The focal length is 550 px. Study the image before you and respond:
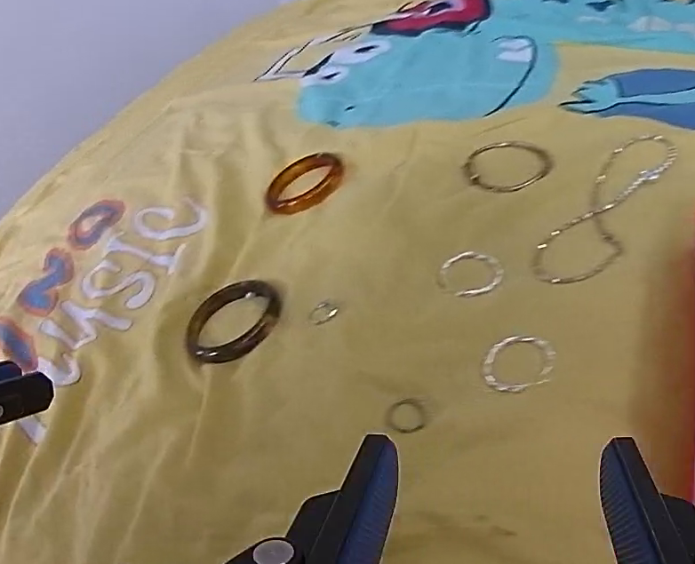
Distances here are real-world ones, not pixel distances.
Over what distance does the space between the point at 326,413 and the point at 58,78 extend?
177.5 centimetres

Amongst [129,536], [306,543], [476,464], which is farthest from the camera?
[129,536]

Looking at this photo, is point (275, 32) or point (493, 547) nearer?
point (493, 547)

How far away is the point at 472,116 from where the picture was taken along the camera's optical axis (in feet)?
1.626

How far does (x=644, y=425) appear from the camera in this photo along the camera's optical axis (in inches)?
8.92

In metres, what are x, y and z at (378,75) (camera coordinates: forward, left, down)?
(0.652, -0.028, -0.257)

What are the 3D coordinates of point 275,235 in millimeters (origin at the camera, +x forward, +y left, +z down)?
(455, 60, -38)

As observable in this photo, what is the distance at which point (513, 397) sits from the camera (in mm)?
269

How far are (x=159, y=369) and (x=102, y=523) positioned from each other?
11.9cm

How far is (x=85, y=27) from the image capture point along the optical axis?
161.1 centimetres

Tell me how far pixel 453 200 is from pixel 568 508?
0.258 m

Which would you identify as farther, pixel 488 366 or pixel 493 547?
pixel 488 366

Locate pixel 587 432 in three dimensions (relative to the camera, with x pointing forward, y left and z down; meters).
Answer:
(0.237, -0.112, 0.072)

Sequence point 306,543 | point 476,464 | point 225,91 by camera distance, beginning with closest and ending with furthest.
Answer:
point 306,543 → point 476,464 → point 225,91

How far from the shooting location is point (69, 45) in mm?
1577

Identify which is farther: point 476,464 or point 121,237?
point 121,237

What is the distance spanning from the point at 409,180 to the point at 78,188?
1.793 feet

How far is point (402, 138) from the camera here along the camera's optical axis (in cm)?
49.9

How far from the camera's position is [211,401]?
33.6 centimetres

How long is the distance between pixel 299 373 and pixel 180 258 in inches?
8.04

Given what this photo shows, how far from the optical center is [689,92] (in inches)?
16.55

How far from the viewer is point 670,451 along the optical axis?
0.696ft

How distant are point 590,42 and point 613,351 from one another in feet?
1.516
